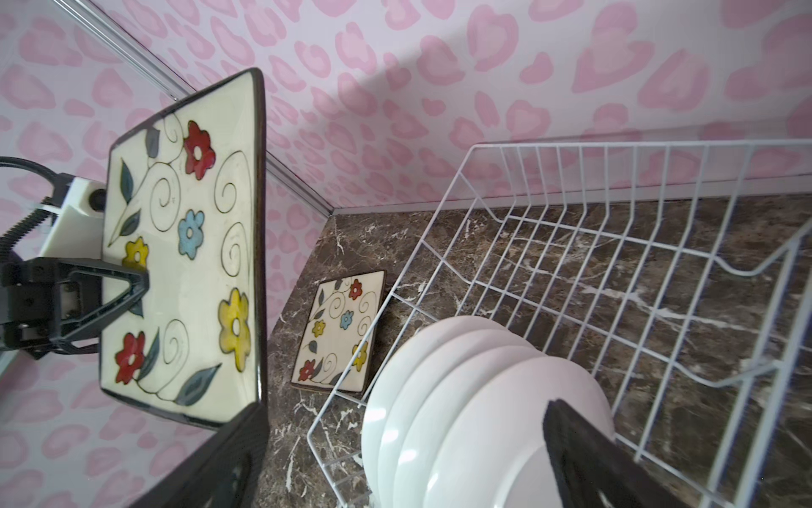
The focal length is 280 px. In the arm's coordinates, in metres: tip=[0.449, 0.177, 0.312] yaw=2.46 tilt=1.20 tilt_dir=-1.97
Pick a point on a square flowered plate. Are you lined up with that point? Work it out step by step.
Square flowered plate: at (189, 247)
Where the gripper would land if lowered vertically: (528, 450)
Offset right in the image ≈ -0.171 m
Offset up in the image ≈ 0.117 m
Image right, in the arm's axes = (cos(yaw), sin(yaw)) = (cos(2.46), sin(2.46)) = (-0.777, 0.630)
Image up, in the arm's axes = (-sin(yaw), cos(yaw)) = (-0.630, -0.777)
Move = offset right · image right + offset up · image up = -0.171 · (-0.777, 0.630) + 0.117 · (-0.630, -0.777) = (0.059, -0.199) m
Target = tip + move = (0.449, 0.177) + (0.059, -0.199) = (0.508, -0.022) m
Distance to move = √(0.059² + (-0.199)²) = 0.208 m
Lined up (within 0.02 m)? 0.208 ≥ 0.02, so no
